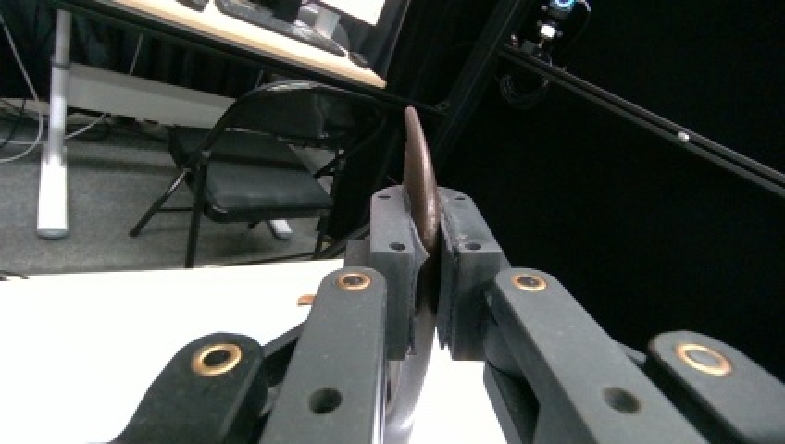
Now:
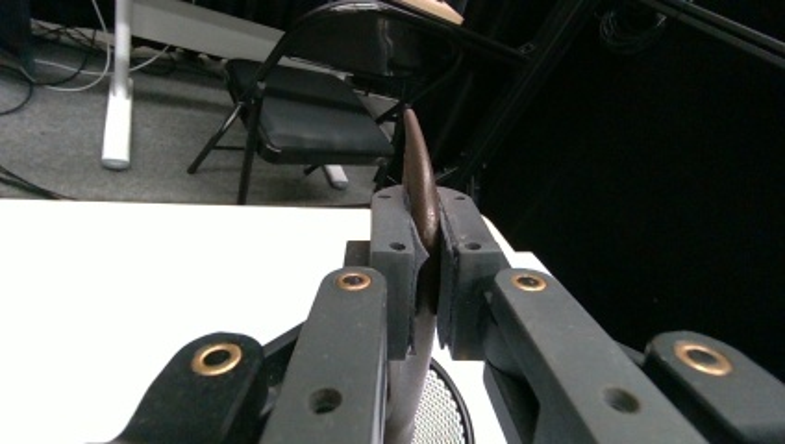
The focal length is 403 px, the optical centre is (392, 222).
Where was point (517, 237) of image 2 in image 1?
hidden
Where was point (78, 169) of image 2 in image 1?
[10, 241]
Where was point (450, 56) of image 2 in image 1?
[376, 119]
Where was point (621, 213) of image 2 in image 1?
[535, 242]
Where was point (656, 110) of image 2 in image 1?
[551, 154]
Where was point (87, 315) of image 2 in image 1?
[91, 369]
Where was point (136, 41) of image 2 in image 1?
[71, 111]
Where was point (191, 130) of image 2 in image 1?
[131, 193]
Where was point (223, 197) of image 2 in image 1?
[168, 256]
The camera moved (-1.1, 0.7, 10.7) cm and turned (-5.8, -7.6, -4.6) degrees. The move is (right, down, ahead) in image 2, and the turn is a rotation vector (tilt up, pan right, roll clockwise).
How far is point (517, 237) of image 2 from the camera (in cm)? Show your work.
Same point in image 1: hidden, so can't triangulate
Depth by eye ≈ 138.0 cm
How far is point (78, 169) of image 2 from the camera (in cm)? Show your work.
Same point in image 1: (10, 241)
Lens distortion: small
Corrected for the turn = (10, 241) rotated by (5.8, 7.6, 4.6) degrees = (101, 175)
Shift in x = 101 − 78 = 23 px
Pixels from centre = 101 − 392 = -291 px
Depth = (focal length × move right − pixels from centre × move ahead) / shift = (403 × (-1.1) − (-291) × 10.7) / 23 = (-443.3 − (-3113.7)) / 23 = 2670.4 / 23 = 116.1 cm
